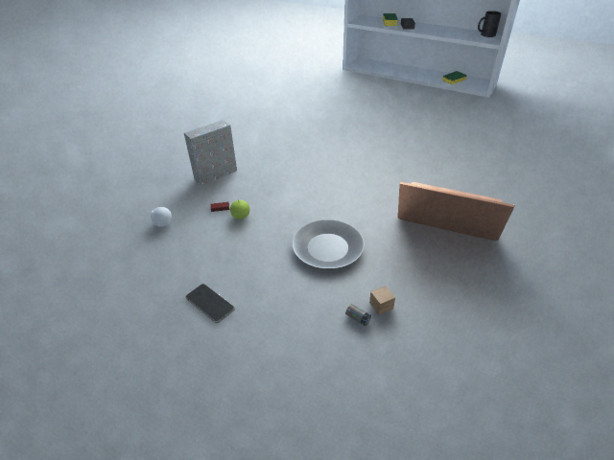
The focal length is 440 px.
**Question:** The box at pixel x=211, y=151 or the cube at pixel x=382, y=300: which one is farther away from the camera?
**Answer:** The more distant is the box.

**Question:** How much distance separates the camera from the laptop at pixel x=453, y=210? Round it.
**Answer:** I'd say 4 ft.

**Question:** What's the depth to the ball at pixel x=160, y=217? Round it.
**Answer:** Approximately 5 ft.

**Question:** From where this photo was taken, how far away is the spot at pixel x=490, y=178? Round it.
**Answer:** Maybe 5 ft.

**Question:** Seen from the camera, which is farther off, the spot at pixel x=405, y=380 or the spot at pixel x=444, y=188?
**Answer:** The spot at pixel x=444, y=188 is the farther one.

**Question:** Determine the distance from the spot at pixel x=405, y=380 to the box at pixel x=211, y=151. Round it.
**Answer:** Close to 3 ft.

**Question:** Of the spot at pixel x=229, y=172 and the spot at pixel x=503, y=319, which one is farther from the camera?
**Answer:** It's the spot at pixel x=229, y=172.

**Question:** Tell me the distance between the camera and the spot at pixel x=414, y=187. Round it.
**Answer:** It's roughly 4 ft from the lens.

